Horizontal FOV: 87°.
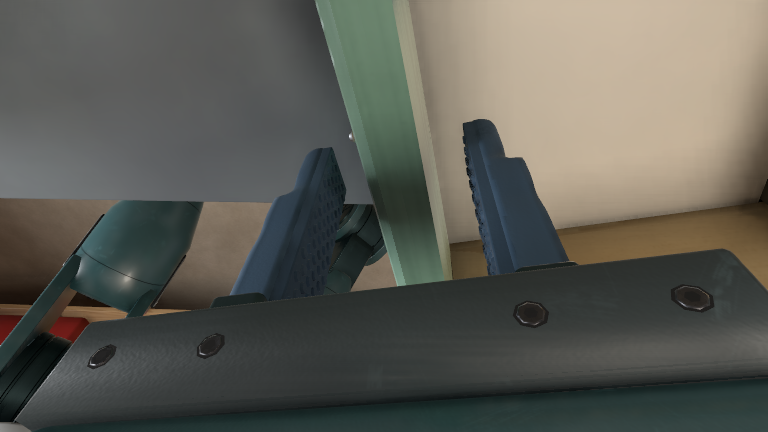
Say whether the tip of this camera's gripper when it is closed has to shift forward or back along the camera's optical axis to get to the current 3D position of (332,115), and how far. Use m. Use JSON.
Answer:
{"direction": "forward", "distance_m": 0.074}

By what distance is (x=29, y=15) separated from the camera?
0.201 metres

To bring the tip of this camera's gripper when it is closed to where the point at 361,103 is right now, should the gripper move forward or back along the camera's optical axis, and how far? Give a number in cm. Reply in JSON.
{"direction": "back", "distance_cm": 3.5}

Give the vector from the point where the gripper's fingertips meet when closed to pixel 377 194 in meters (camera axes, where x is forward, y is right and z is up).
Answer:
(-0.016, -0.008, -0.014)

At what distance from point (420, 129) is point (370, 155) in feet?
0.078

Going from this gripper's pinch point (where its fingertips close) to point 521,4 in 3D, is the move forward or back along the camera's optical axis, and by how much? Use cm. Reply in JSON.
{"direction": "forward", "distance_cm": 2.7}

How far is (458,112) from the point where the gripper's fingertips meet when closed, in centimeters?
7.3

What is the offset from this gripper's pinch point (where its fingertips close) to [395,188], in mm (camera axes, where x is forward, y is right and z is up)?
(-19, -3, -12)

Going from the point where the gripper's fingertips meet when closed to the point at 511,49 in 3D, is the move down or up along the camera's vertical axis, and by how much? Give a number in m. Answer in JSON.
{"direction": "up", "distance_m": 0.056}

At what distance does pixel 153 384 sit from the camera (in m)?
0.063

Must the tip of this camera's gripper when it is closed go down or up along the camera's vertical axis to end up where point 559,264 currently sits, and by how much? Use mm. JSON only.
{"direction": "down", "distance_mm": 31}

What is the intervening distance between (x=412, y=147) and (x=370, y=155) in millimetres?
13

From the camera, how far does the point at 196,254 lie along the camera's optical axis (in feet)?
4.686

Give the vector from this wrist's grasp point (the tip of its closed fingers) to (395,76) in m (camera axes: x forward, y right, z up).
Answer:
(-0.041, -0.003, 0.016)

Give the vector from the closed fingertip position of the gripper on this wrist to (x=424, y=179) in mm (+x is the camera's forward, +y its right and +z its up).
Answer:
(-21, 7, -10)

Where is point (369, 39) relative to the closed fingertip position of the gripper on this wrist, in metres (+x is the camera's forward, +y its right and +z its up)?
(-0.046, -0.010, 0.024)

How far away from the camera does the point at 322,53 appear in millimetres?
205

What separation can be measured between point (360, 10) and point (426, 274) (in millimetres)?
94

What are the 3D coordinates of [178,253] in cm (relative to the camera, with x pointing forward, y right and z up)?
(54.0, -27.1, -5.0)

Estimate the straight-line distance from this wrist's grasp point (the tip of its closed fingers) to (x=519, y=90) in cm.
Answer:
8.8
